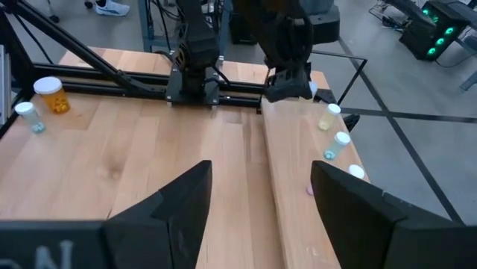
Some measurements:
**Estimate the distance between the camera and the wooden bench at pixel <134, 156>.**
The wooden bench at pixel <134, 156> sits about 47.4 centimetres away.

**Would you say the orange bottle at pixel <51, 94> is wider than 2.6 centimetres? Answer yes or no.**
Yes.

**How far into the scene is the orange bottle at pixel <51, 94>, counting from the camera?**
It's about 47.5 centimetres away.

**Straight-line distance, the orange bottle at pixel <51, 94> to the wooden bench at pixel <134, 156>?**
Around 20.9 centimetres.

**What is the depth value of the paler shelf at pixel <294, 164>?**
It's 46.7 centimetres away.

